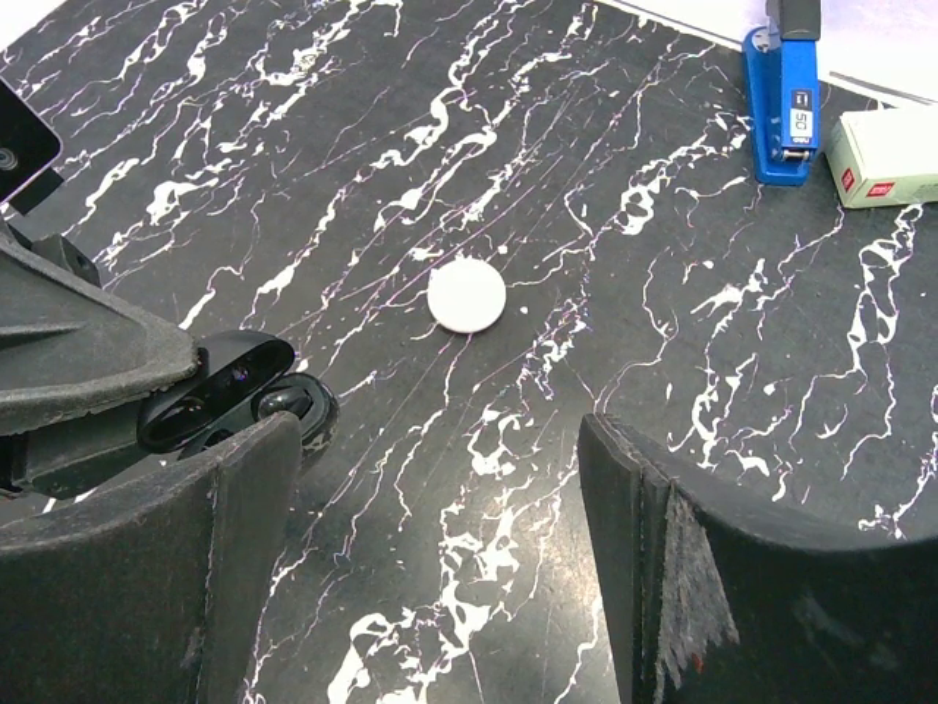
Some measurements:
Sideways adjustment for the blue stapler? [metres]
0.225 m to the right, roughly.

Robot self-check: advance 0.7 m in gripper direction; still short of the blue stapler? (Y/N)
N

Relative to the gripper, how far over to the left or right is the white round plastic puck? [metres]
Roughly 0.009 m to the right for the white round plastic puck.

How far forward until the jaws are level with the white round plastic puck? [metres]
Something like 0.179 m.

